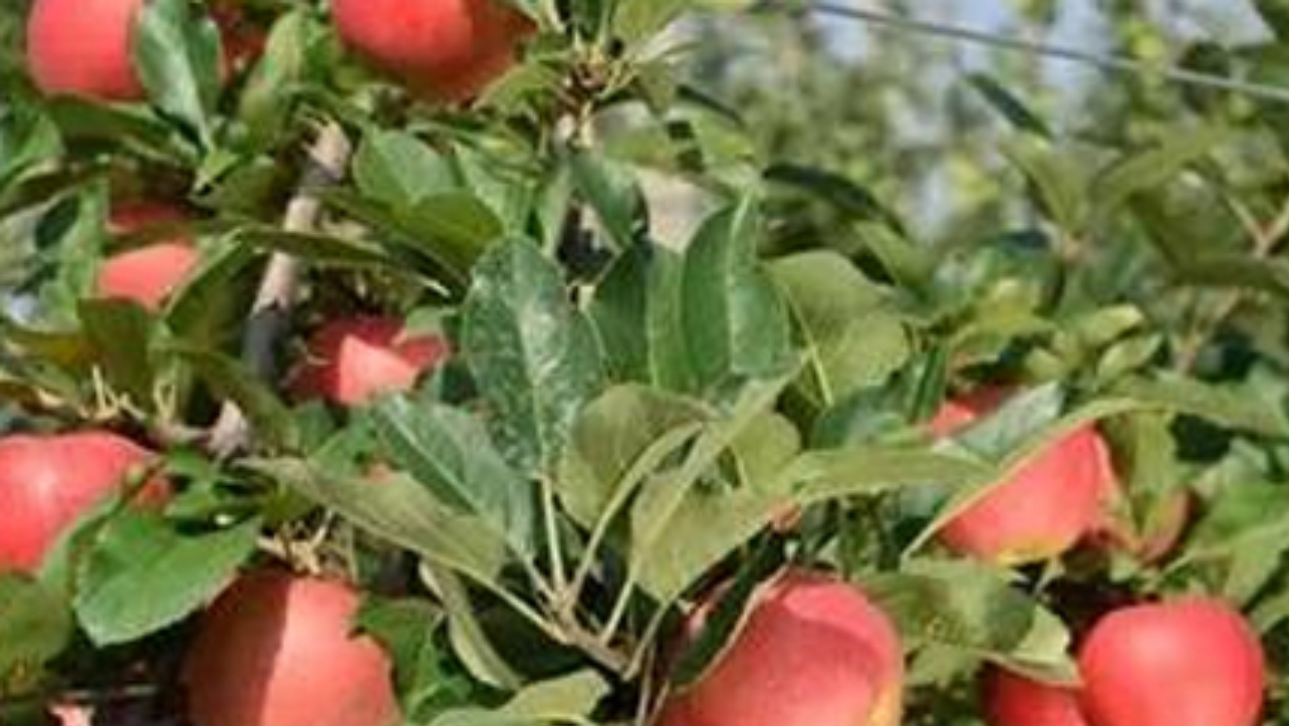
3D dist the thin twig at pixel (x=281, y=284) to the green leaf at pixel (x=402, y=516) = 0.32 m
the green leaf at pixel (x=402, y=516) maximum length = 0.09 m
the green leaf at pixel (x=402, y=516) or the thin twig at pixel (x=281, y=284) in front = the green leaf
